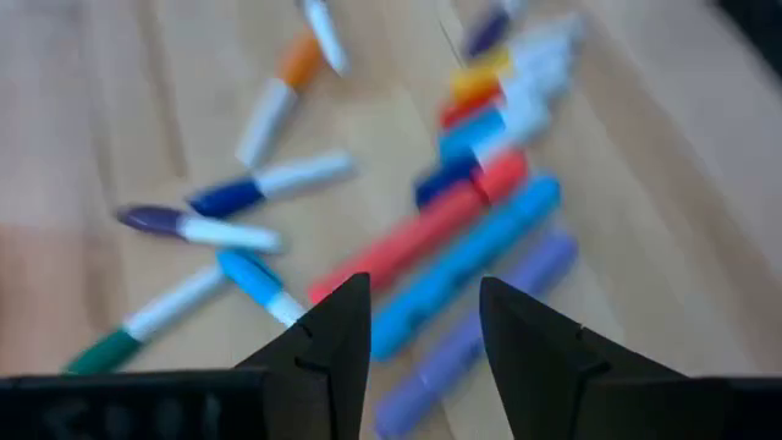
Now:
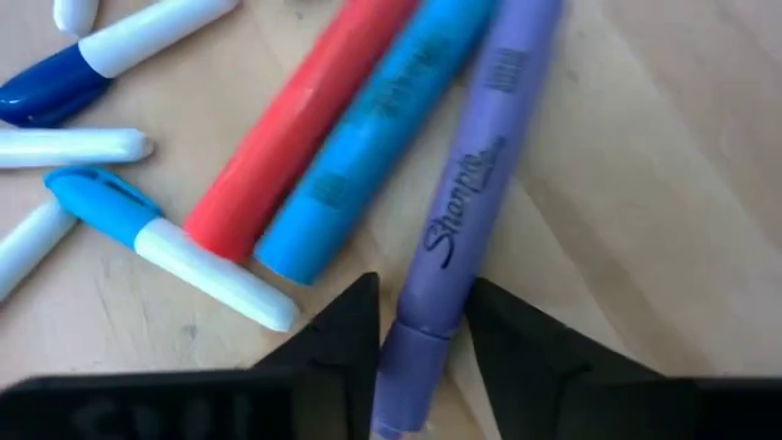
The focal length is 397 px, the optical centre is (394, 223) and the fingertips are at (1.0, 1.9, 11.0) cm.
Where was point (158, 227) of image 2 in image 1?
[282, 297]
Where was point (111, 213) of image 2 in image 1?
[254, 283]
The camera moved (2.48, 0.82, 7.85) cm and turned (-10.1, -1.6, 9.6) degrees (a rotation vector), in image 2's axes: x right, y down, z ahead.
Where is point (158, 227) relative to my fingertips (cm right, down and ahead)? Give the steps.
Match in image 1: (282, 297)
Lens distortion: small
Without the rotation = (282, 297) rotated by (10.1, 1.6, -9.6) degrees = (304, 242)
Disparity in x = 304 - 158 = 146 px
Pixels from centre = 304 - 394 = -90 px
Depth = (focal length × move right - pixels from centre × move ahead) / disparity = (397 × 2.48 - (-90) × 7.85) / 146 = (984.56 - (-706.5)) / 146 = 1691.06 / 146 = 11.6 cm
Right of the camera = (x - centre x) × depth / focal length = (158 - 394) × 11.6 / 397 = -6.9 cm
Down from the camera = (y - centre y) × depth / focal length = (227 - 223) × 11.6 / 397 = 0.1 cm
Offset = (right, down, depth) - fingertips = (-6.9, 0.1, 11.6) - (1.0, 1.9, 11.0) = (-7.9, -1.8, 0.6) cm
Between the fingers? no
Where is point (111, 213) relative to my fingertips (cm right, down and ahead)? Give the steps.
Match in image 1: (254, 283)
Lens distortion: small
Without the rotation = (254, 283) rotated by (10.1, 1.6, -9.6) degrees = (274, 234)
Disparity in x = 274 - 111 = 163 px
Pixels from centre = 274 - 394 = -120 px
Depth = (focal length × move right - pixels from centre × move ahead) / disparity = (397 × 2.48 - (-120) × 7.85) / 163 = (984.56 - (-942)) / 163 = 1926.56 / 163 = 11.8 cm
Right of the camera = (x - centre x) × depth / focal length = (111 - 394) × 11.8 / 397 = -8.4 cm
Down from the camera = (y - centre y) × depth / focal length = (213 - 223) × 11.8 / 397 = -0.3 cm
Offset = (right, down, depth) - fingertips = (-8.4, -0.3, 11.8) - (1.0, 1.9, 11.0) = (-9.4, -2.2, 0.8) cm
Between the fingers? no
